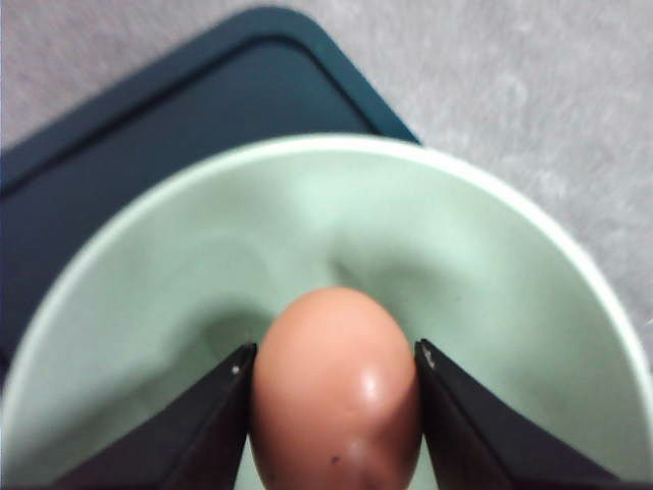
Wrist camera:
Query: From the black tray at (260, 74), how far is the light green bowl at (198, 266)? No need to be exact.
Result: 91 millimetres.
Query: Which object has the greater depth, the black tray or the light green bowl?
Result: The black tray.
